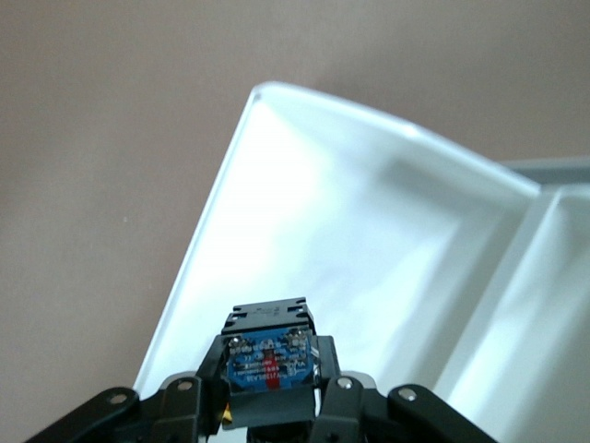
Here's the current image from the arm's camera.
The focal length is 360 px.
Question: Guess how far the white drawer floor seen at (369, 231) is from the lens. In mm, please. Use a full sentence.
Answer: The estimated depth of the white drawer floor seen at (369, 231) from the camera is 281mm.

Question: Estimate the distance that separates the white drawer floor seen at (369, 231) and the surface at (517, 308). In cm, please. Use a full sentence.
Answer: Going straight from the white drawer floor seen at (369, 231) to the surface at (517, 308) covers 11.7cm.

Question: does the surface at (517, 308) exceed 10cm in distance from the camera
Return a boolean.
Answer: True

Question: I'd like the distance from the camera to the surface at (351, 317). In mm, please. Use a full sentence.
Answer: The surface at (351, 317) is at a depth of 283mm.

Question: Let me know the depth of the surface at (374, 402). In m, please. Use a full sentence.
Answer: From the viewpoint of this photo, the surface at (374, 402) is 0.112m away.

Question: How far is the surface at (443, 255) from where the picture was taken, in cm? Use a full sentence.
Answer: The distance between the lens and the surface at (443, 255) is 27.8cm.

